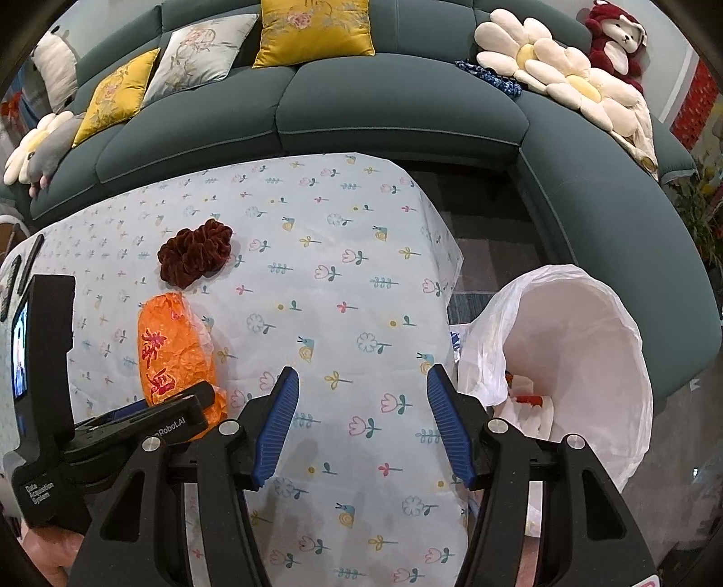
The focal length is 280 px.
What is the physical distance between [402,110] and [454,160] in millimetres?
233

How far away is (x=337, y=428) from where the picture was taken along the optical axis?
7.67 inches

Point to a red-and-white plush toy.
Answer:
(619,40)

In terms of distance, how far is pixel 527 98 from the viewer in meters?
0.626

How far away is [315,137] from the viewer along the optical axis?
2.035 ft

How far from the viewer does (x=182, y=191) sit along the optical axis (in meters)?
0.313

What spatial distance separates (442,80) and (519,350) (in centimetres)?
75.1

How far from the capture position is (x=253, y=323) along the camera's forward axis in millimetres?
231

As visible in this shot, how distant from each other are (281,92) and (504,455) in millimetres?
856

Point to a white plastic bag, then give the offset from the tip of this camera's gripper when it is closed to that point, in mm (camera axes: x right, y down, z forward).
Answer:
(583, 342), offset (279, 13, 145)

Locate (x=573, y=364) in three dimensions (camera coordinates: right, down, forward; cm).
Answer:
(28.8, 8.4, 30.0)

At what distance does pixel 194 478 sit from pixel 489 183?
1165mm

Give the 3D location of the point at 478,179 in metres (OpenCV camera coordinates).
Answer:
(0.460, -0.498, 0.974)

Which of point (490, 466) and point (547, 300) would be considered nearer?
point (490, 466)

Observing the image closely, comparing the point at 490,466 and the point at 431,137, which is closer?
the point at 490,466

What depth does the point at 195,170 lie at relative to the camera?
0.653 meters

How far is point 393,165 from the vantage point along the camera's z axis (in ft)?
1.085

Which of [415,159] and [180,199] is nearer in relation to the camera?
[180,199]

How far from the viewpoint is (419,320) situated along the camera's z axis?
0.234 m

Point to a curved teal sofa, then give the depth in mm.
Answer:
(398, 113), 579 mm
